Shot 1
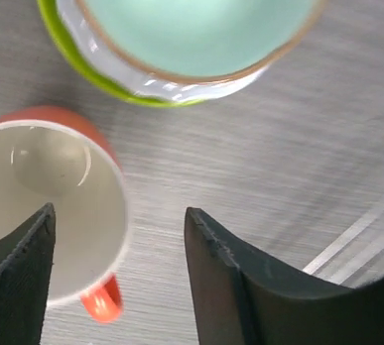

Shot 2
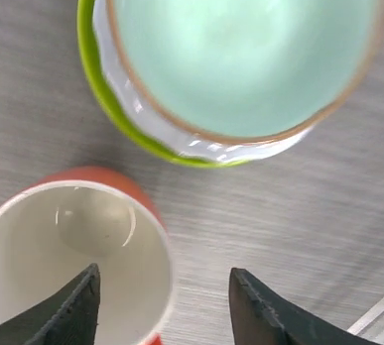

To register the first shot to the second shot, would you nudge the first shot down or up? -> down
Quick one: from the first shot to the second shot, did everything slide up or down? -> down
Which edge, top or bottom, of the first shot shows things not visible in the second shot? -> bottom
